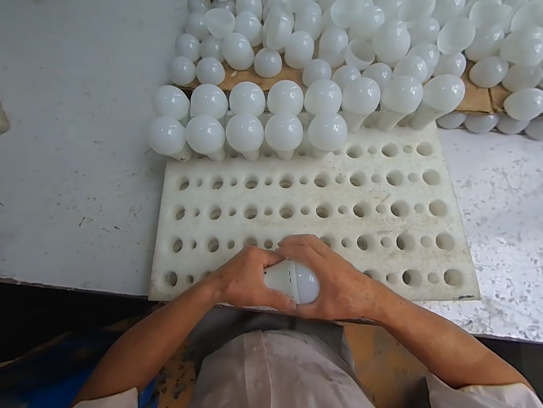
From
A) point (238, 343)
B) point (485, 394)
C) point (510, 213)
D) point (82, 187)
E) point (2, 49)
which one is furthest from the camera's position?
point (2, 49)

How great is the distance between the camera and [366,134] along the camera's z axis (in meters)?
0.476

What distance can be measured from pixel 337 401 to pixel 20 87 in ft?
3.339

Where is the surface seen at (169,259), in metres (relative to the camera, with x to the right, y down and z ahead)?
(-0.186, 0.101, 0.420)

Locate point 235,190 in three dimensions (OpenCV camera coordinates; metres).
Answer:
(-0.071, -0.026, 0.449)

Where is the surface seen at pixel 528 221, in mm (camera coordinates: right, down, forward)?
(536, 36, 478)

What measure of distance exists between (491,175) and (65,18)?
4.261 feet

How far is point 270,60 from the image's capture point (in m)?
0.538

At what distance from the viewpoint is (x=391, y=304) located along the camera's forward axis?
303 mm

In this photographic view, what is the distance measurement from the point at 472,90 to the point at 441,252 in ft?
1.297

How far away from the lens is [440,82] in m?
0.404

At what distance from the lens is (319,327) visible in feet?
1.604

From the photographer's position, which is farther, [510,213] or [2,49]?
[2,49]

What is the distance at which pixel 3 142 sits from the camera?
57.4 cm

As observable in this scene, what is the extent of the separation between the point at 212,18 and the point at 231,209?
1.463 feet

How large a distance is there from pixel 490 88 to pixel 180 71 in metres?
0.714

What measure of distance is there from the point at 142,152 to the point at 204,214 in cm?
27.0

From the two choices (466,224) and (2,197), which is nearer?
(466,224)

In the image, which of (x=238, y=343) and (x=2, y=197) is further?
(x=2, y=197)

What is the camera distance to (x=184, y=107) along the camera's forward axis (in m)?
0.436

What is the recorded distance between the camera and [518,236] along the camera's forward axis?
0.470m

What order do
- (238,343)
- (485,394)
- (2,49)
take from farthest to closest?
(2,49), (238,343), (485,394)

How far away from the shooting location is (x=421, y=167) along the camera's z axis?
0.445 m
